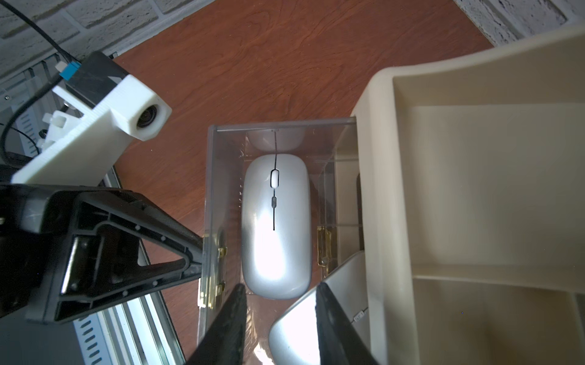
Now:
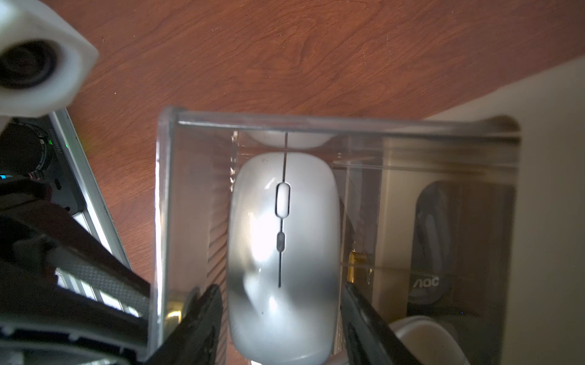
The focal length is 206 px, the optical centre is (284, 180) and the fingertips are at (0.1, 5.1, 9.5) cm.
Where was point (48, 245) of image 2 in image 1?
[144, 206]
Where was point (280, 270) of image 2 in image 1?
[274, 219]
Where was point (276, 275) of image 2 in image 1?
[271, 222]
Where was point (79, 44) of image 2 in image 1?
[166, 106]
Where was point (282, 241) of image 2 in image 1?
[275, 202]
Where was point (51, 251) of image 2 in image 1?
[145, 208]
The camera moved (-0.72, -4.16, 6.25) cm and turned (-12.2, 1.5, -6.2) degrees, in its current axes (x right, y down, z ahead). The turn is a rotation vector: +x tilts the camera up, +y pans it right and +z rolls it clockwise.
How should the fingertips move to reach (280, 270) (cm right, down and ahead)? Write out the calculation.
In image 1: (274, 219)
Lens distortion: small
Corrected for the turn = (274, 219) rotated by (12.2, -1.5, 6.2) degrees = (267, 173)
Disparity in y = 173 - 270 = -97 px
Pixels from centre = 173 - 180 = -7 px
Depth = (focal length * move down - pixels from centre * move ahead) / disparity = (206 * (-4.16) - (-7) * 6.25) / (-97) = (-856.96 - (-43.75)) / (-97) = -813.21 / (-97) = 8.4 cm
Right of the camera: about -0.2 cm
Down from the camera: about 3.4 cm
From the fingertips = (right, down, depth) - fingertips = (-0.2, 3.4, 8.4) - (0.1, 5.1, 9.5) = (-0.3, -1.7, -1.1) cm
If I closed now, would that point be between the fingertips? no
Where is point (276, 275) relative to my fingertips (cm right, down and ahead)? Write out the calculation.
In image 1: (271, 222)
Lens distortion: small
Corrected for the turn = (271, 222) rotated by (12.2, -1.5, 6.2) degrees = (264, 176)
Disparity in y = 176 - 275 = -99 px
Pixels from centre = 176 - 180 = -4 px
Depth = (focal length * move down - pixels from centre * move ahead) / disparity = (206 * (-4.16) - (-4) * 6.25) / (-99) = (-856.96 - (-25)) / (-99) = -831.96 / (-99) = 8.4 cm
Right of the camera: about -0.3 cm
Down from the camera: about 3.6 cm
From the fingertips = (right, down, depth) - fingertips = (-0.3, 3.6, 8.4) - (0.1, 5.1, 9.5) = (-0.4, -1.5, -1.1) cm
If I closed now, would that point be between the fingertips? maybe
